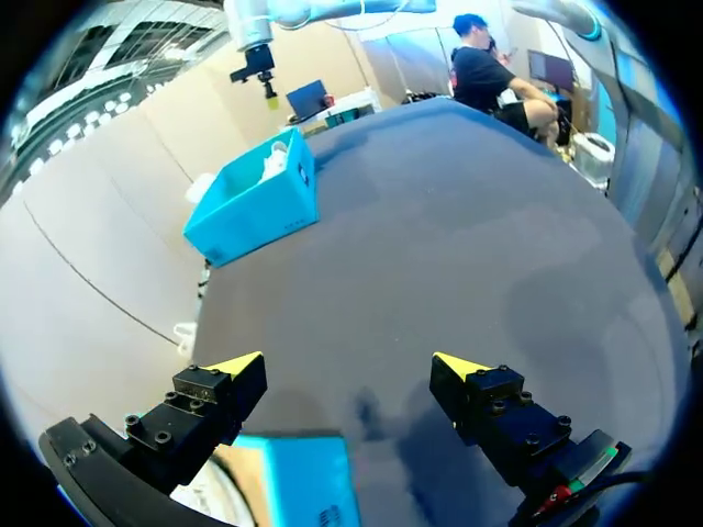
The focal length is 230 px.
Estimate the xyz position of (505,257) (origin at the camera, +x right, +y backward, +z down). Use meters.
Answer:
(0.231, -0.288, -0.017)

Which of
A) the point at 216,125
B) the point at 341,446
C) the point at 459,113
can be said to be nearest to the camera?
the point at 341,446

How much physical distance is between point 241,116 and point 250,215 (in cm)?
248.2

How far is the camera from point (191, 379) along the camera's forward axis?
6.3 centimetres

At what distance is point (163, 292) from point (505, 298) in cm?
191.7

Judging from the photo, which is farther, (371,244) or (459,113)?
(459,113)

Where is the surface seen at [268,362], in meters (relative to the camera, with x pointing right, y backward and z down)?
(-0.127, -0.327, 0.147)

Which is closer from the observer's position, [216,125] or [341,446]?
[341,446]

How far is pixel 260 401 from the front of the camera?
289 millimetres

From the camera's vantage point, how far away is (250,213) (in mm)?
440

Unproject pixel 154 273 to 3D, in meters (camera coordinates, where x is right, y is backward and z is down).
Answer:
(-1.453, -1.276, 0.037)

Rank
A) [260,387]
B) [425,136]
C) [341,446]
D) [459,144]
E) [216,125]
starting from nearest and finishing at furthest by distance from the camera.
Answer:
[260,387] → [341,446] → [459,144] → [425,136] → [216,125]

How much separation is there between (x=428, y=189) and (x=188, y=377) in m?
0.47

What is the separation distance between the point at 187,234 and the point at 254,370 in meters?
0.49

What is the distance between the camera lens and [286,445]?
0.760ft

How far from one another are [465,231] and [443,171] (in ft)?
0.62

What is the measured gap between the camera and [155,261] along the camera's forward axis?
1.32 metres

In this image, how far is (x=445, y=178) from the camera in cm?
43.8

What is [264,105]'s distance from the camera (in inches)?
75.99

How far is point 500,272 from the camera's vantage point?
0.28m

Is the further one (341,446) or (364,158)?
(364,158)

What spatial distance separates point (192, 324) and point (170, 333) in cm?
21.8

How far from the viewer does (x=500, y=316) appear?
9.71 inches
